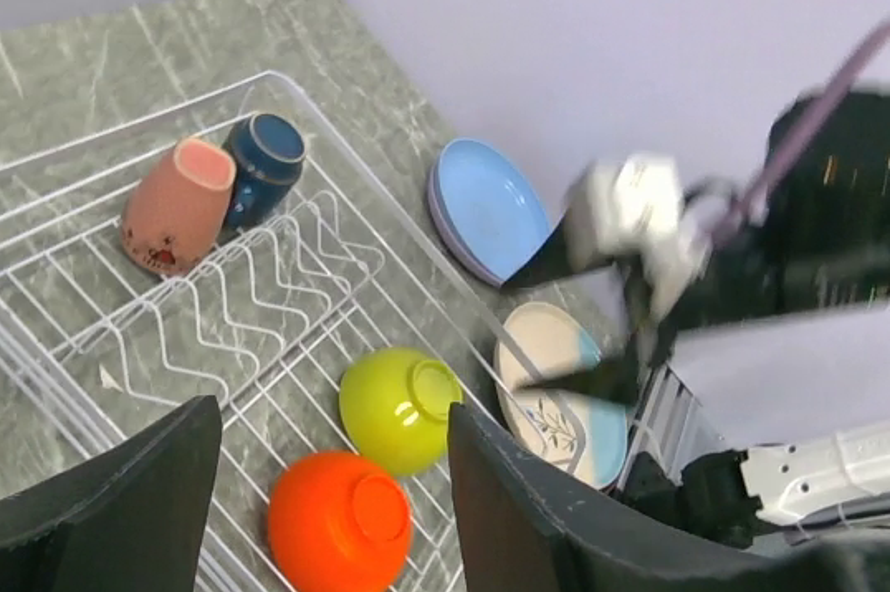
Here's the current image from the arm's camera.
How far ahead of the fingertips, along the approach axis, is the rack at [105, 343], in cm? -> 20.8 cm.
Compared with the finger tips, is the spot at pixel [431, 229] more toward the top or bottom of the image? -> Top.
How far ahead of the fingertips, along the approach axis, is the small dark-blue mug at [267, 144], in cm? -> 34.5 cm.
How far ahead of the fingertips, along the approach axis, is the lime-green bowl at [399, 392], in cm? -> 20.7 cm.
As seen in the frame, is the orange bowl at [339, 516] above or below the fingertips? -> Below.
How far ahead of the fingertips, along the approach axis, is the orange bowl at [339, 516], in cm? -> 9.7 cm.
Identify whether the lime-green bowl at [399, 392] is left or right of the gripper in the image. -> Right.
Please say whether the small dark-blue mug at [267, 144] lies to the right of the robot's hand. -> Nope.
